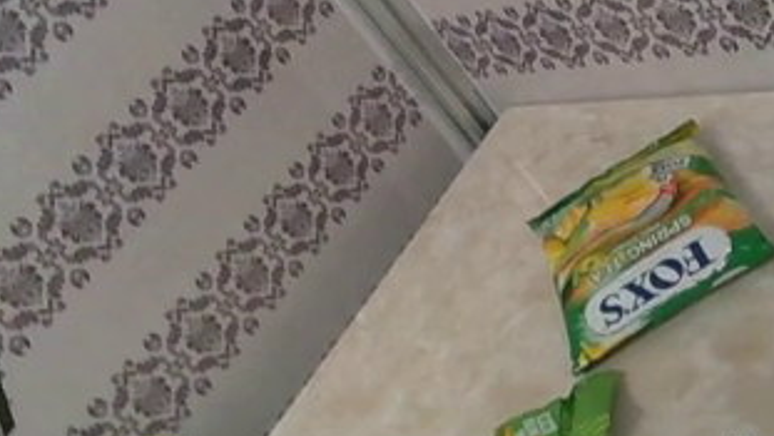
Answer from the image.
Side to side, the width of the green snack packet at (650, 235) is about 12 cm.
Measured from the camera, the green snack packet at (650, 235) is 60 cm away.
